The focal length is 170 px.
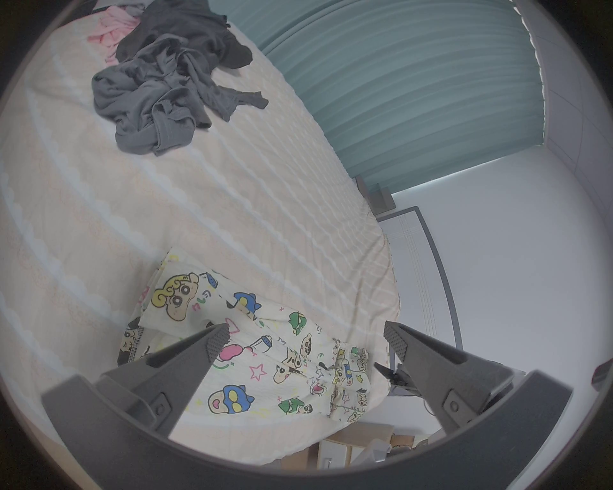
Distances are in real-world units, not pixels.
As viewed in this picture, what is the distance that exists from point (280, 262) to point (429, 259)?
1.24 m

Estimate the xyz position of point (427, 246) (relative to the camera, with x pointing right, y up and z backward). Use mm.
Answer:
(962, -12, -1126)

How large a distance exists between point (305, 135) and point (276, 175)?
16.97 inches

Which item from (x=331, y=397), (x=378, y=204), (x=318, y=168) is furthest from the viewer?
(x=378, y=204)

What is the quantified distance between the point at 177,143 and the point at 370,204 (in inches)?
60.03

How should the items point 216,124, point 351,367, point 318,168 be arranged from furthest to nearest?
point 318,168
point 351,367
point 216,124

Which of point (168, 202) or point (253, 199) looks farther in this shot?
point (253, 199)

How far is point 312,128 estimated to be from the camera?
799mm

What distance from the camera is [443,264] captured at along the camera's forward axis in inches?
38.80

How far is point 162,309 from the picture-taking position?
11.2cm

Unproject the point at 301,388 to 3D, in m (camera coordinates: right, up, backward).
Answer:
(-0.008, -0.240, -0.223)

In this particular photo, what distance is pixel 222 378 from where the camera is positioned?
0.14 m

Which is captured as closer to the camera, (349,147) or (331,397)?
(331,397)

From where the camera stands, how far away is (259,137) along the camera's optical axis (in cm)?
36.8

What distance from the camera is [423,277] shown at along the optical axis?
1.02 metres

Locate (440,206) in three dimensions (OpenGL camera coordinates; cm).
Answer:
(122.4, 34.8, -123.5)

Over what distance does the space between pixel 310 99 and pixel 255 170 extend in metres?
1.21

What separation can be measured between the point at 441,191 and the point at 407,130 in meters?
0.68

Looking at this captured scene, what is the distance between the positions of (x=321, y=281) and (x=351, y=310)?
20.0 centimetres

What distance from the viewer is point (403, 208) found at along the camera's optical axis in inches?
58.19

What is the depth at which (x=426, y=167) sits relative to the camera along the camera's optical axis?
1353 mm

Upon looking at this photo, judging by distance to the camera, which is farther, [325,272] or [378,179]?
[378,179]

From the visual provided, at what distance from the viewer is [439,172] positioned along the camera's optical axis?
1.35m
